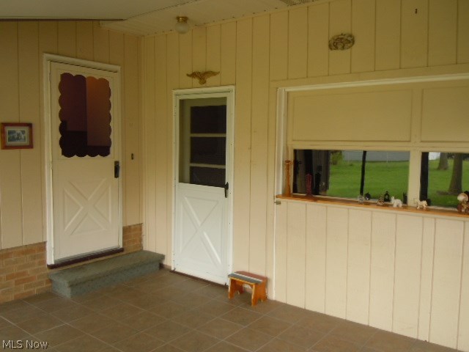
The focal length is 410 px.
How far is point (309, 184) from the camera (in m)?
3.98
